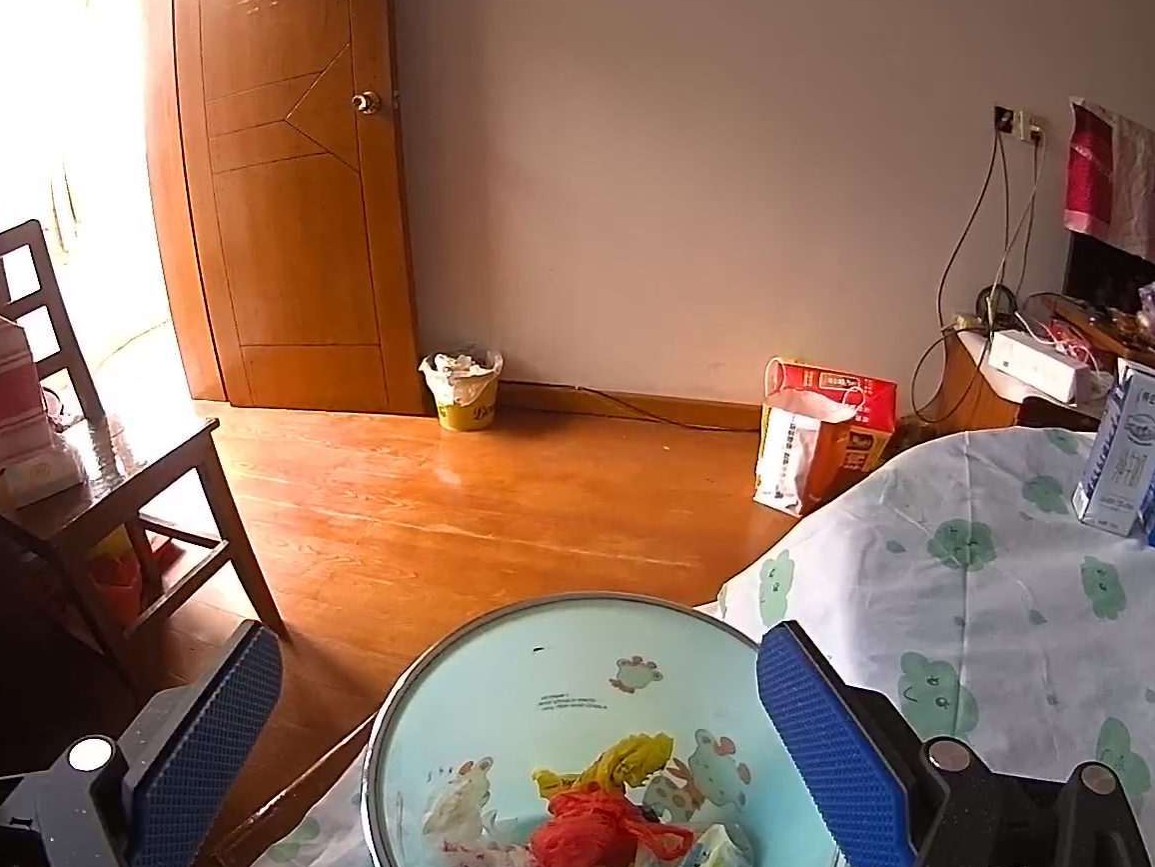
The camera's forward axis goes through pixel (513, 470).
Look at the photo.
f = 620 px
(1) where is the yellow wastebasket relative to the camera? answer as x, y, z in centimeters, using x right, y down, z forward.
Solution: -15.8, -18.9, 175.6
